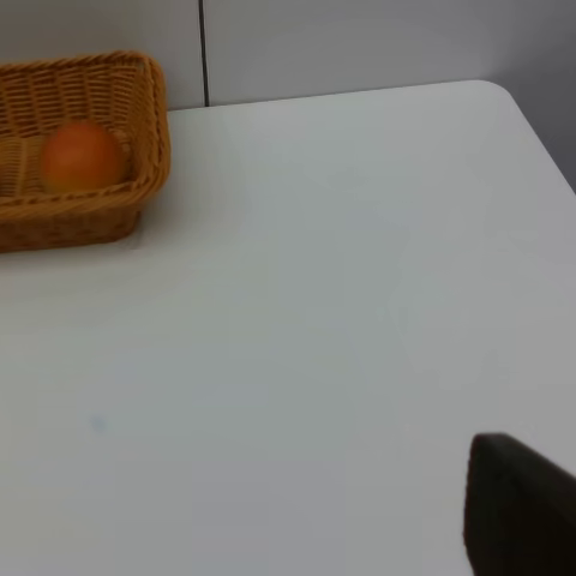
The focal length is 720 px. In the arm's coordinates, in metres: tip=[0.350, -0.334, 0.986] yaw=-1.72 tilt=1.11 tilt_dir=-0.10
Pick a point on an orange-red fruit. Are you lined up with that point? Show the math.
Orange-red fruit: at (84, 159)
Spot straight below the gripper: below the picture
Offset right in the picture ≈ -0.102 m
Offset up in the picture ≈ 0.376 m
Picture right, in the arm's axes = (cos(yaw), sin(yaw)) = (cos(-1.72), sin(-1.72)) = (-0.149, -0.989)
Picture up, in the arm's axes = (-sin(yaw), cos(yaw)) = (0.989, -0.149)
Move = offset right * picture right + offset up * picture up = -0.102 * (-0.149, -0.989) + 0.376 * (0.989, -0.149) = (0.387, 0.045) m
Target = tip + move = (0.350, -0.334) + (0.387, 0.045) = (0.737, -0.289) m
Length of the move = sqrt(0.387^2 + 0.045^2) = 0.390 m
Lined up (within 0.02 m)? 0.390 >= 0.02, so no
